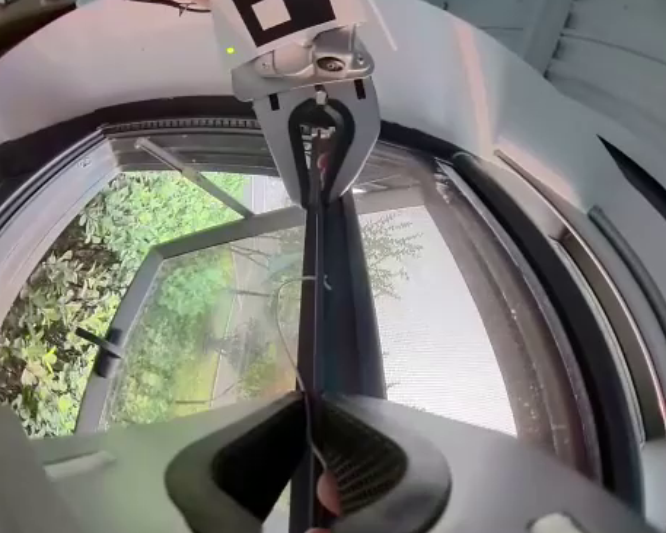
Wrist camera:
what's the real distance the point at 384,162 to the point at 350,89 11.7 inches
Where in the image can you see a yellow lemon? No yellow lemon in view, so I can't say.
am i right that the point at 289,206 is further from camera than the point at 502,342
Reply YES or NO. YES
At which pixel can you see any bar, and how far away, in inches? 327,289, 5.5 inches
